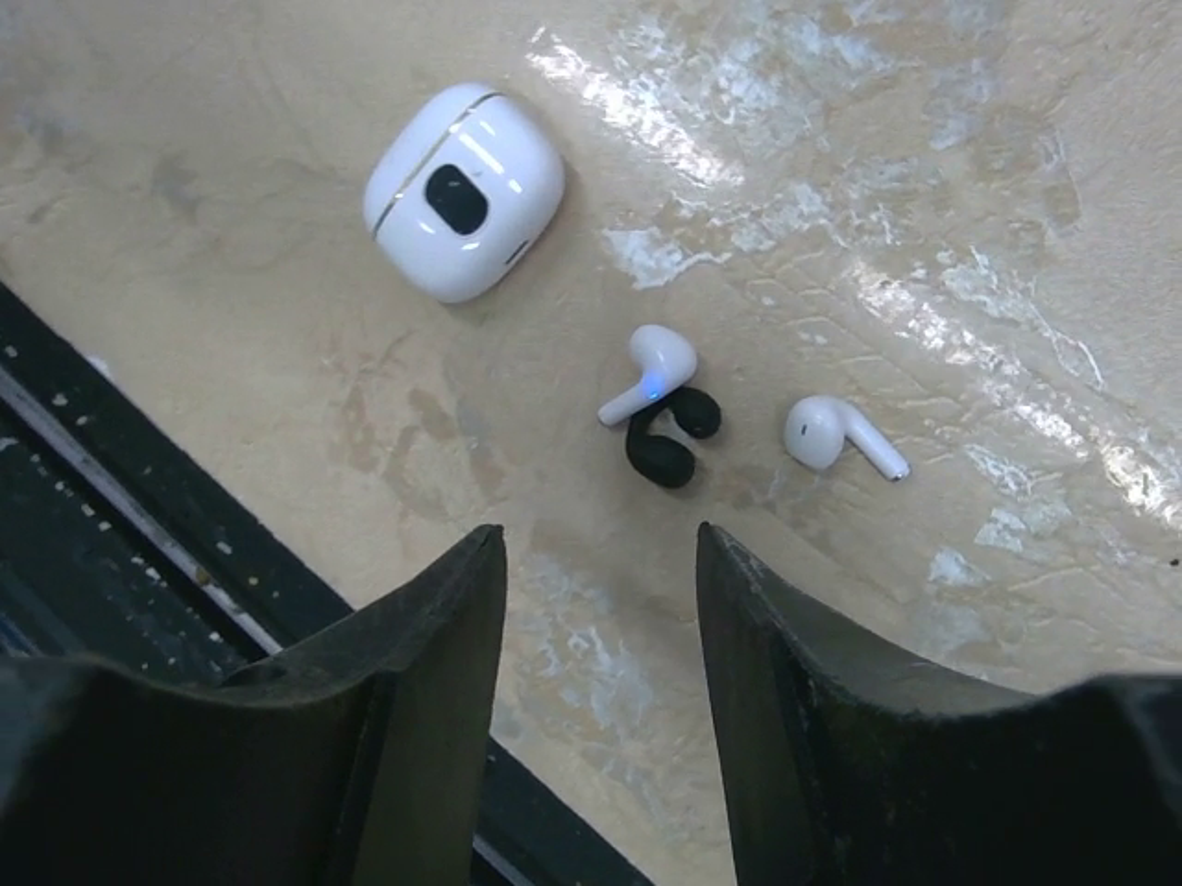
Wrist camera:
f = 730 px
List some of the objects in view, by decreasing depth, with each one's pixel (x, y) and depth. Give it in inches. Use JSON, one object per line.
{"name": "black earbud", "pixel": [665, 462], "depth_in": 7.5}
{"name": "white earbud", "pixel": [665, 359], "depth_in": 7.3}
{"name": "white earbud case", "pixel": [471, 181], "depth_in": 7.2}
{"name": "white earbud", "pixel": [817, 427], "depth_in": 6.9}

